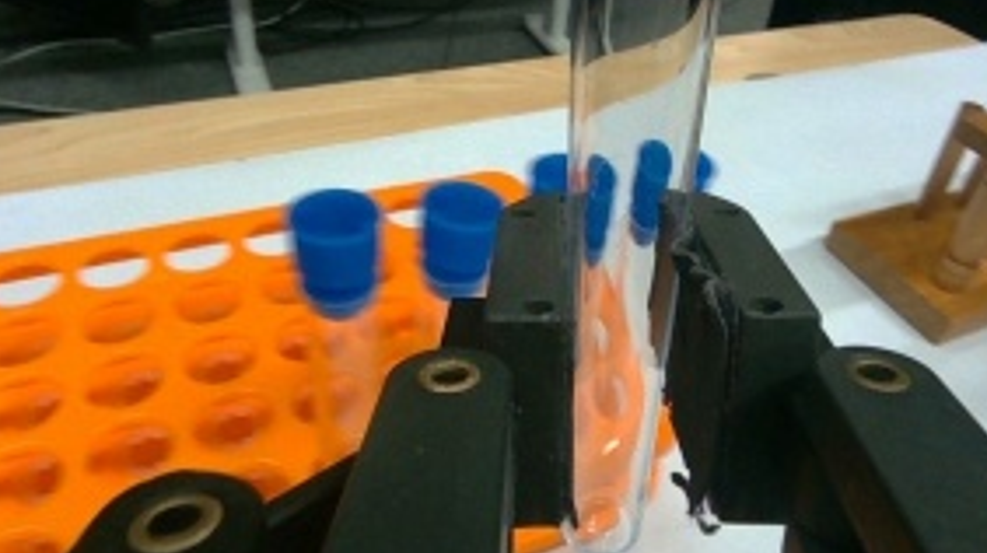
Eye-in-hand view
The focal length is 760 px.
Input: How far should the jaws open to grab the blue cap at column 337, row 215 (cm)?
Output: 1.3 centimeters
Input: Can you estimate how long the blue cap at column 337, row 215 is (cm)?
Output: 2.2 centimeters
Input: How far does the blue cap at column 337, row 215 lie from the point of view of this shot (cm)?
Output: 13.1 centimeters
